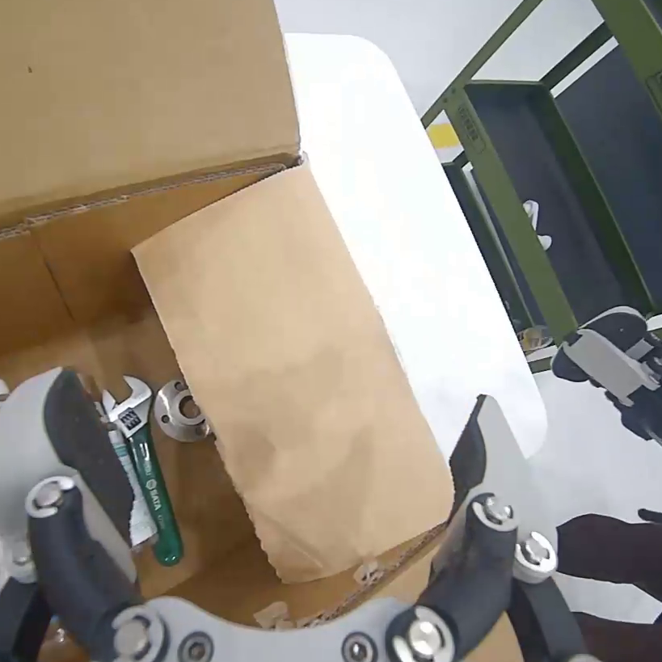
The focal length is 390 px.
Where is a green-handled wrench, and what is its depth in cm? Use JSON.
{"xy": [148, 476], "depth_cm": 31.0}
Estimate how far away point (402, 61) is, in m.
1.453
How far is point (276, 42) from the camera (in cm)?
20.3
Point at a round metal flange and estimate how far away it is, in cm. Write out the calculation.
Pixel: (181, 409)
Edge pixels: (161, 387), (193, 442)
Span in the image = √((193 - 161)² + (442 - 387)²) = 64 px
True span ≈ 5.4 cm
Depth = focal length × true span / span in the image = 390 × 5.4 / 64 = 32.9 cm
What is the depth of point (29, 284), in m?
0.217
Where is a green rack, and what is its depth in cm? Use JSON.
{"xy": [659, 191], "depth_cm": 94.3}
